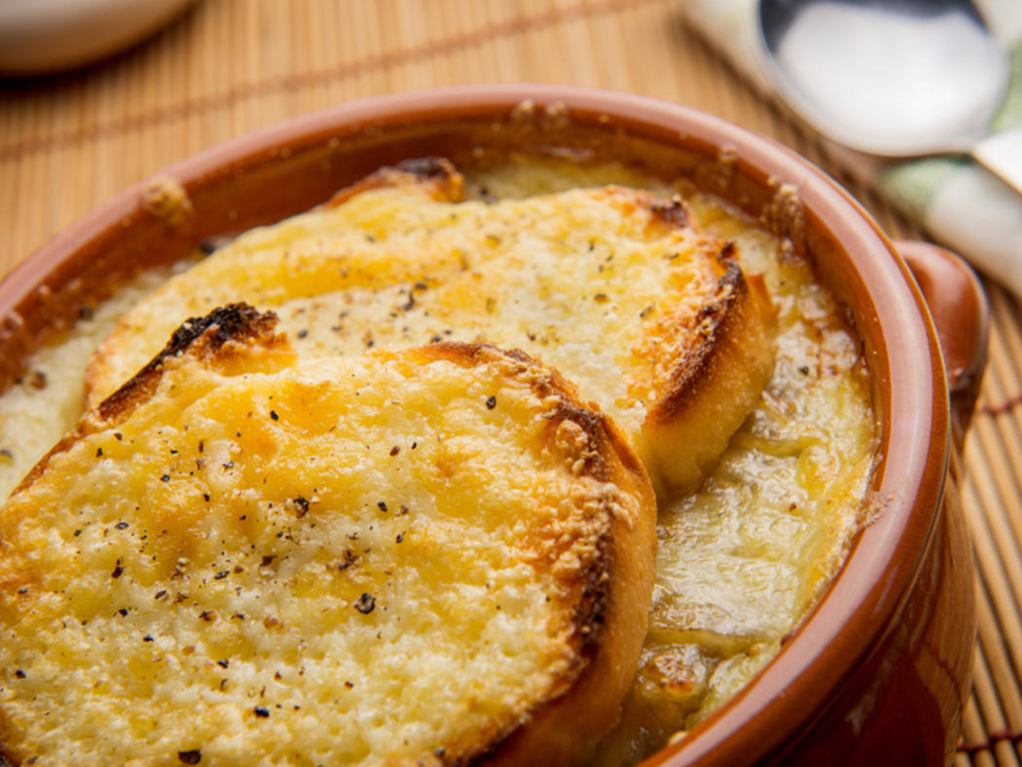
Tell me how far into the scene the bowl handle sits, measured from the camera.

8.0 inches.

